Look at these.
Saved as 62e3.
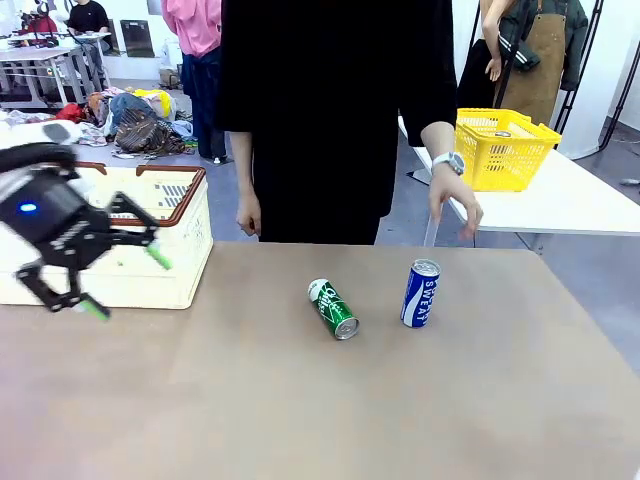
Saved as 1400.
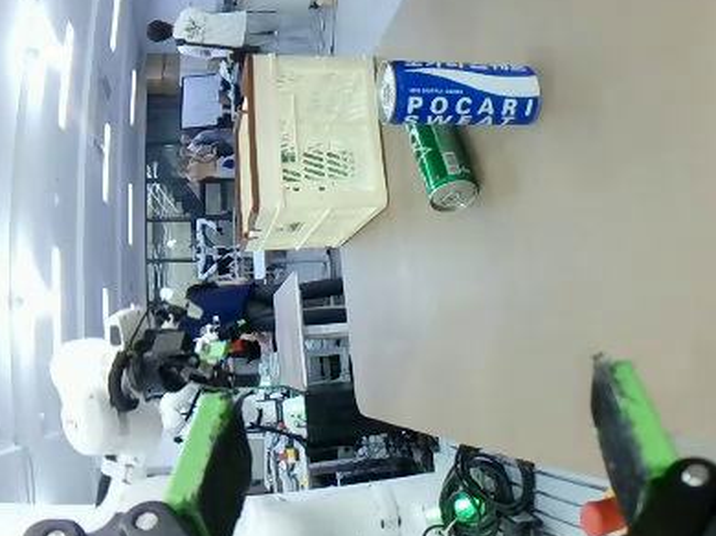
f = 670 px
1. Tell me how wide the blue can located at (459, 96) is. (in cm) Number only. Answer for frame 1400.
4.7
